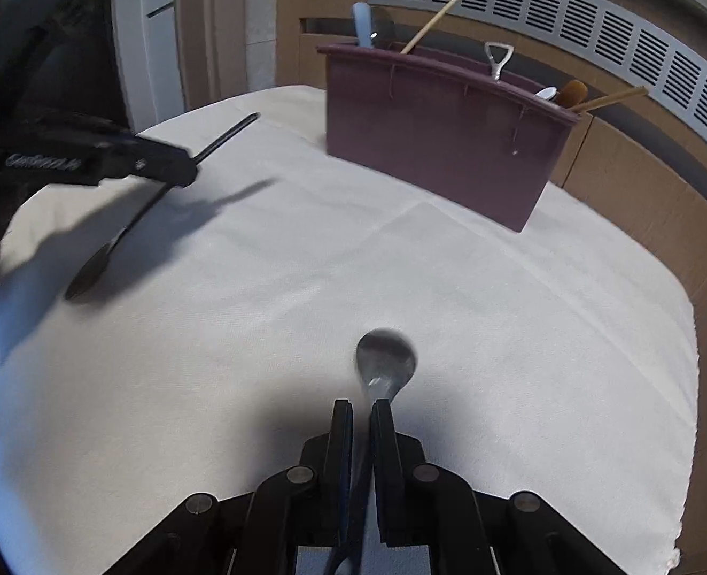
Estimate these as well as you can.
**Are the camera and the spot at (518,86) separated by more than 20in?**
no

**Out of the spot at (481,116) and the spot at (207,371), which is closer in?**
the spot at (207,371)

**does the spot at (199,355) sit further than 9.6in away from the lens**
no

